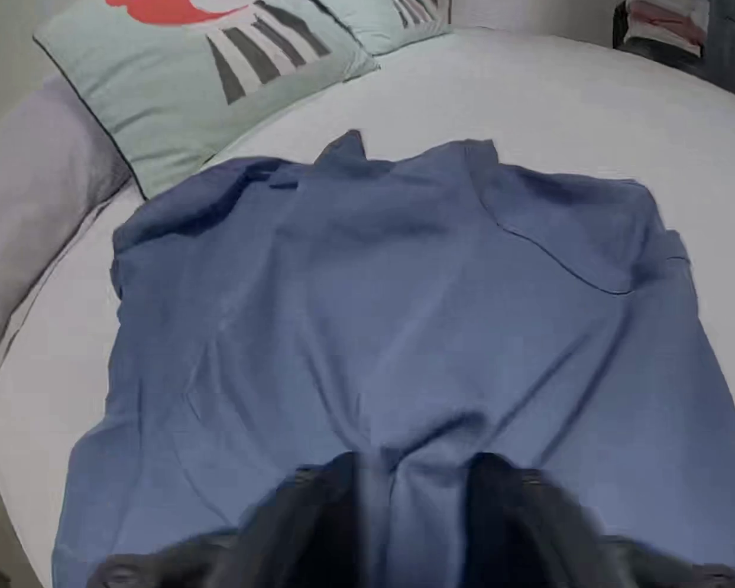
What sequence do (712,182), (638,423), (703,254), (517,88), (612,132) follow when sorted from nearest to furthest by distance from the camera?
(638,423) → (703,254) → (712,182) → (612,132) → (517,88)

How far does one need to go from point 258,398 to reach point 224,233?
128 millimetres

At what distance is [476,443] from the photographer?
0.425 ft

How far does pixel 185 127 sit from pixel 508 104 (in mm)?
346

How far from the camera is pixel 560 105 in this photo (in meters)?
0.308

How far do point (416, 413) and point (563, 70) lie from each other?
608mm

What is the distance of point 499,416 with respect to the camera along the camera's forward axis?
134 millimetres

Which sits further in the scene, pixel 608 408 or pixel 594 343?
pixel 594 343

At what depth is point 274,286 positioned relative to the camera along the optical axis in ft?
0.685

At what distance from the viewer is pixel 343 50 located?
1.361ft

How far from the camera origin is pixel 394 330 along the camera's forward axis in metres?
0.173

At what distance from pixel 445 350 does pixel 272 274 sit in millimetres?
121

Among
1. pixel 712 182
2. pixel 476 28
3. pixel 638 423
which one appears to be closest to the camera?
pixel 638 423

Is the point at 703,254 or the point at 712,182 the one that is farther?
the point at 712,182

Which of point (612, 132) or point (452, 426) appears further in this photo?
point (612, 132)

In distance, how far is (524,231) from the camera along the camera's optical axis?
0.197 metres

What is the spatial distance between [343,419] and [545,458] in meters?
0.093

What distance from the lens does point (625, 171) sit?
20.6 cm

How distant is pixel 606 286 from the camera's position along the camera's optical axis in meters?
0.163

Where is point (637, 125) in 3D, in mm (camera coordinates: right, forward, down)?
(295, 267, -204)

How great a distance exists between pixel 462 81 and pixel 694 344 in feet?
1.385

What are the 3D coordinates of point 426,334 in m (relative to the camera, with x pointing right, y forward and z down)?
(0.030, 0.166, 0.021)

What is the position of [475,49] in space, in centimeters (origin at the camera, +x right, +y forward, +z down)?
(19.7, 55.9, -51.6)
